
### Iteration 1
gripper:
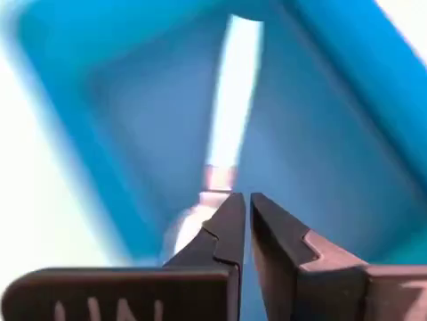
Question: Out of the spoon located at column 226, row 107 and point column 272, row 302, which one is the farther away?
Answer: The spoon located at column 226, row 107.


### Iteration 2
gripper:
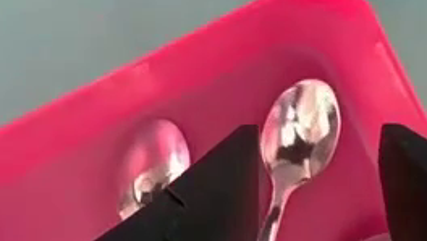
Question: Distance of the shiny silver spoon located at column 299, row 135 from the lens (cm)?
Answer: About 20.7 centimetres.

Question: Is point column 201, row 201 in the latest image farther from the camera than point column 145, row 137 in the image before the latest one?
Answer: No.

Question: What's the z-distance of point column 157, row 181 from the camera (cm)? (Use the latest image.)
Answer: About 21.5 centimetres.


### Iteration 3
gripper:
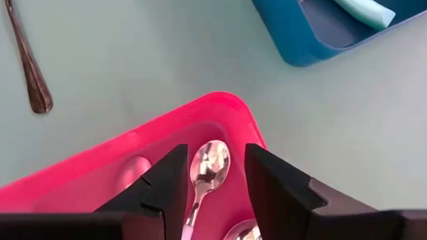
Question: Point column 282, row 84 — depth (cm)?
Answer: About 23.9 centimetres.


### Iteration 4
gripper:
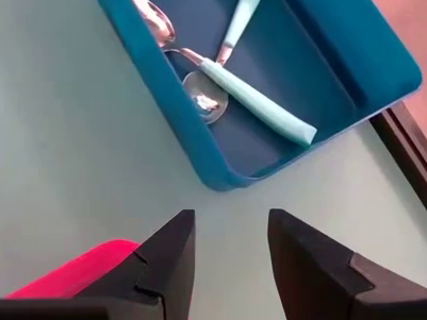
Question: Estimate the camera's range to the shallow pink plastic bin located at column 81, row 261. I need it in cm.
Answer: About 16.0 centimetres.


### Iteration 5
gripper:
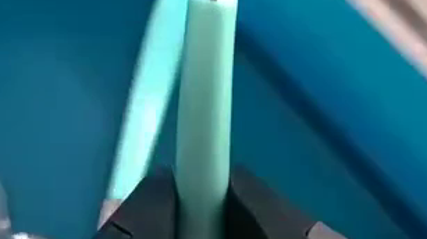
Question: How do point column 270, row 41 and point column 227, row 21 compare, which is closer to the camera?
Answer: Point column 227, row 21.


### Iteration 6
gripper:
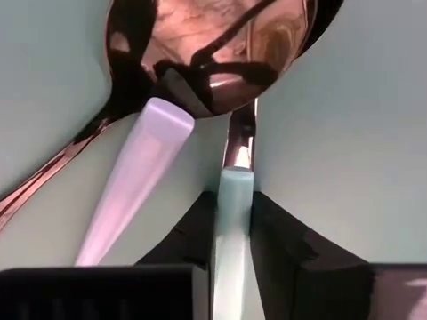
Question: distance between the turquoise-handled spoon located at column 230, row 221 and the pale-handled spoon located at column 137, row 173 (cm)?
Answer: About 3.5 centimetres.

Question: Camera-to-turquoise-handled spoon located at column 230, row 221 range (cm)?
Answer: About 9.8 centimetres.

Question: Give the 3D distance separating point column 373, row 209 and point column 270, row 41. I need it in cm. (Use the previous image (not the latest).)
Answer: About 8.9 centimetres.

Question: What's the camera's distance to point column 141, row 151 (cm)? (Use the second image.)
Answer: About 21.7 centimetres.

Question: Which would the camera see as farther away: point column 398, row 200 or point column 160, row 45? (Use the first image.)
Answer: Point column 160, row 45.

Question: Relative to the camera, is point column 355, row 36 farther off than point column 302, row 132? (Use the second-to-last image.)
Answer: No.

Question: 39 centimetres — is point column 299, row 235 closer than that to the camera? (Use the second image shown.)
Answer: Yes.

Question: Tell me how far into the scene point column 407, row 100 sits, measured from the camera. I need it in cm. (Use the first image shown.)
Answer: About 18.1 centimetres.

